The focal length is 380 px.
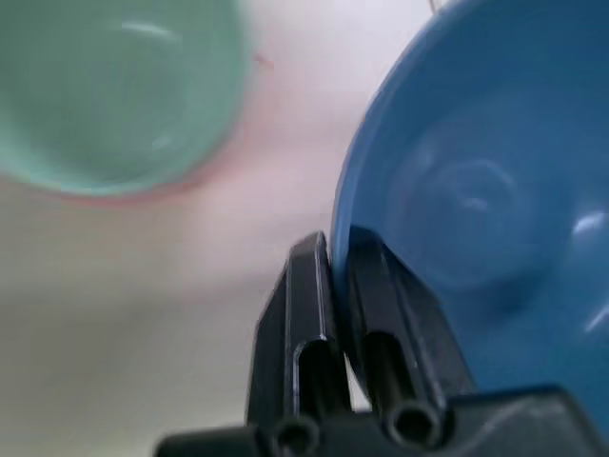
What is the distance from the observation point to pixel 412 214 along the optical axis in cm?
12.3

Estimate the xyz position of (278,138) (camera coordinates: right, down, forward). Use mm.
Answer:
(-12, -51, 214)

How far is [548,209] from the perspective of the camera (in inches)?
5.22

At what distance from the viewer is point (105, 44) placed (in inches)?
7.66

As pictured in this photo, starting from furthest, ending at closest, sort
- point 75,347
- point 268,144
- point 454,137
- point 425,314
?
point 268,144 > point 75,347 > point 454,137 > point 425,314

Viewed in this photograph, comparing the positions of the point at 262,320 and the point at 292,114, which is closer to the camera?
the point at 262,320

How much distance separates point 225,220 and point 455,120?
0.407ft

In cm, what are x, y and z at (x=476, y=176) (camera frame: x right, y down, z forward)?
(5.9, -1.7, 12.5)

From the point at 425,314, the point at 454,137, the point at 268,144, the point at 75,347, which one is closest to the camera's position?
the point at 425,314

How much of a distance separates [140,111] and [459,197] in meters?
0.16

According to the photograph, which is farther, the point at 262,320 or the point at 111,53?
the point at 111,53

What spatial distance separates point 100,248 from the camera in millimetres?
182

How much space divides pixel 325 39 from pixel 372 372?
0.23 m

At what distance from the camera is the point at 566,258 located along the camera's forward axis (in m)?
0.14

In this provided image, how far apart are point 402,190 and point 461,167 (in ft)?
0.07

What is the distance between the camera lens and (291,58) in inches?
8.94

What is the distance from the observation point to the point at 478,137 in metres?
0.12

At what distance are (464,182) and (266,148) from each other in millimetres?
118

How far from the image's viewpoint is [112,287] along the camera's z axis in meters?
0.18

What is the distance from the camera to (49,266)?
6.93 inches

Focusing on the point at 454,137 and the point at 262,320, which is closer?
the point at 262,320

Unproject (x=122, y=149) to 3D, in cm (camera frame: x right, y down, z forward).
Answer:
(-9.0, -4.0, 18.9)
